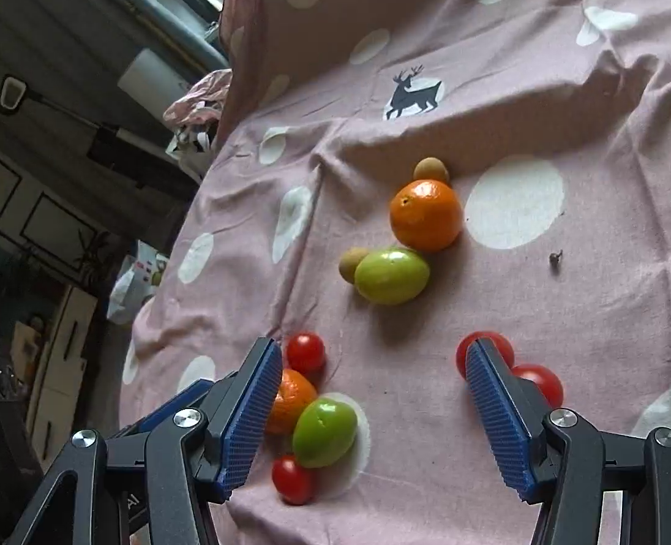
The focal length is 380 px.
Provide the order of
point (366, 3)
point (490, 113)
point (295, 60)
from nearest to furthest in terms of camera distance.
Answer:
1. point (490, 113)
2. point (366, 3)
3. point (295, 60)

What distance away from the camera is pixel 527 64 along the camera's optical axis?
246 millimetres

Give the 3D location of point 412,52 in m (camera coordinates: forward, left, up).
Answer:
(0.365, -0.082, 0.245)

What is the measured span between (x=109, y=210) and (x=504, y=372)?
7.599 feet

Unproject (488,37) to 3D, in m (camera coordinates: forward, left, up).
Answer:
(0.295, -0.145, 0.230)

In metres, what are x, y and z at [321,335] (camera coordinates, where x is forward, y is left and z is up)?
(0.267, 0.010, -0.045)

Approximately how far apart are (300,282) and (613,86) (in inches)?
10.08

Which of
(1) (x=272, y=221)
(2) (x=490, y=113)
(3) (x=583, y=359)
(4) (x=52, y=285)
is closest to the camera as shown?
(3) (x=583, y=359)

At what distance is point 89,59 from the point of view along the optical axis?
103.3cm

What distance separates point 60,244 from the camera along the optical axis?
1.844 m

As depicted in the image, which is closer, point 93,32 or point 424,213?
point 424,213

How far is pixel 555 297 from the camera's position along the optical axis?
17.0cm

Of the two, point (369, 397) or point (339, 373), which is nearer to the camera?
point (369, 397)

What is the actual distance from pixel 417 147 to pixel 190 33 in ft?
3.601

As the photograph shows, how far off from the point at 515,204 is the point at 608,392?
0.419ft

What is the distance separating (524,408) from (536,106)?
0.668 ft

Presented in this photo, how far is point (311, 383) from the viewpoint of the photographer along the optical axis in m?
0.251

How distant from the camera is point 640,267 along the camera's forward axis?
136mm

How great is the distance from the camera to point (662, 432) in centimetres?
5.6

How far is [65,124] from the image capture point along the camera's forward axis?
137.2cm

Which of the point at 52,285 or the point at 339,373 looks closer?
the point at 339,373

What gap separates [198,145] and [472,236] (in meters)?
0.645

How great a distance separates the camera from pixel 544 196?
7.83 inches
